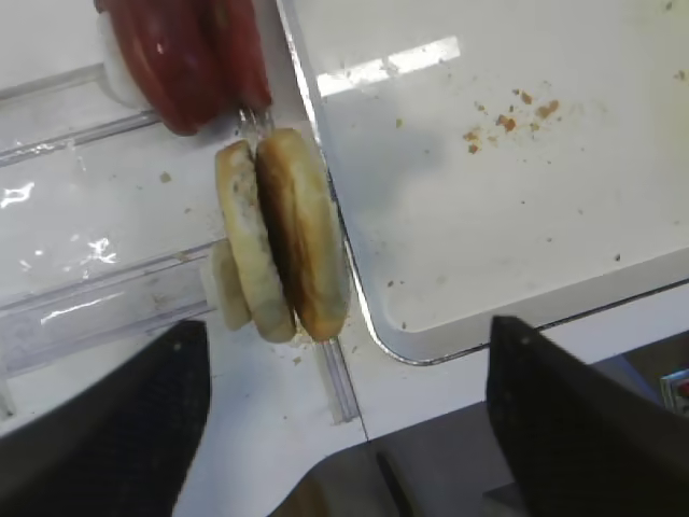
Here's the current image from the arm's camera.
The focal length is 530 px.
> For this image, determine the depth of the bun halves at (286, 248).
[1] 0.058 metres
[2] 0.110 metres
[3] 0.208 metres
[3]
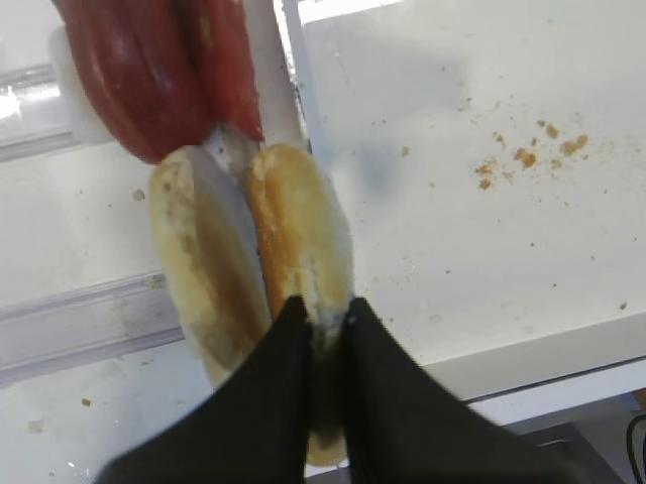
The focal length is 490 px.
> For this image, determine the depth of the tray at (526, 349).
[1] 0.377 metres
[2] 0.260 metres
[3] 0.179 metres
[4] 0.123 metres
[2]
